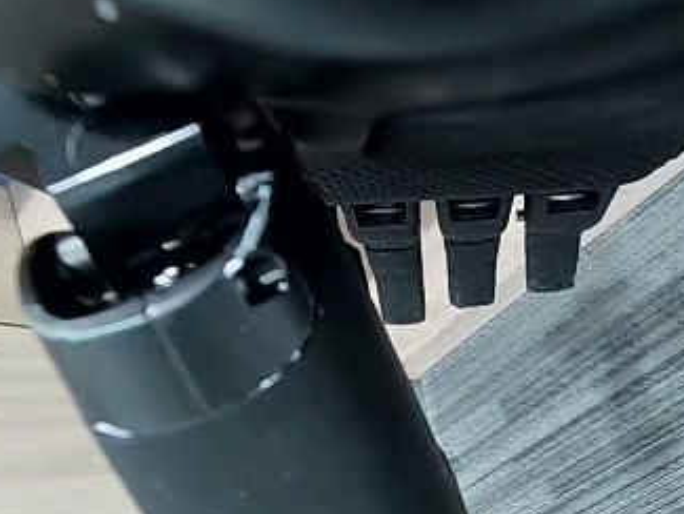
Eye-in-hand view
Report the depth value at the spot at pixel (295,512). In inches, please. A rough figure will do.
2 inches
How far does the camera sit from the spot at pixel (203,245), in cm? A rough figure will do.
6 centimetres
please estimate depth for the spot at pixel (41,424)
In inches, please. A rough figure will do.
15 inches
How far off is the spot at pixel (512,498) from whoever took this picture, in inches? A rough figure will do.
26 inches
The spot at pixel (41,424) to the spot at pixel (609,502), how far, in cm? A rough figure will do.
51 centimetres
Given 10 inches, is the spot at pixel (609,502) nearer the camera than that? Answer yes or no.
no
